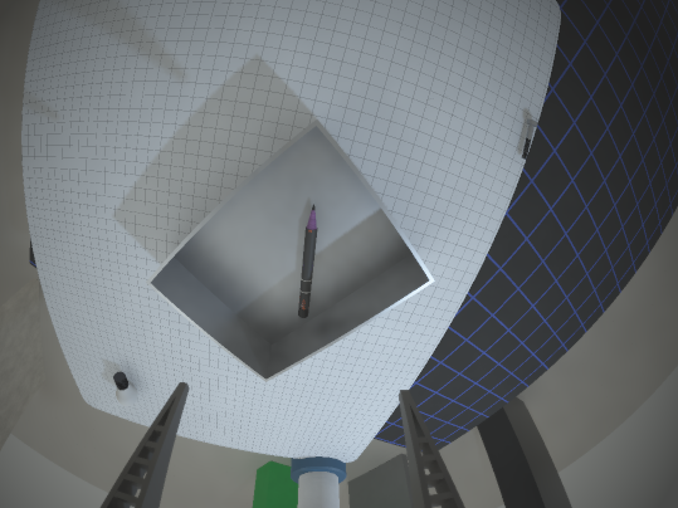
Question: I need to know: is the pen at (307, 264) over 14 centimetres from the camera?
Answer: Yes.

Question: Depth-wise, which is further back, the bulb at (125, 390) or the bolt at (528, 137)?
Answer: Of the bulb at (125, 390) and the bolt at (528, 137), the one sitting further away is the bulb.

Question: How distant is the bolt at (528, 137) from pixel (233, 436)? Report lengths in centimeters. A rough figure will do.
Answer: The segment joining pixel (233, 436) and the bolt at (528, 137) has a length of 48 centimetres.

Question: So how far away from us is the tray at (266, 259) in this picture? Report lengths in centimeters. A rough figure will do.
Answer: From where the picture was taken, the tray at (266, 259) is about 23 centimetres away.

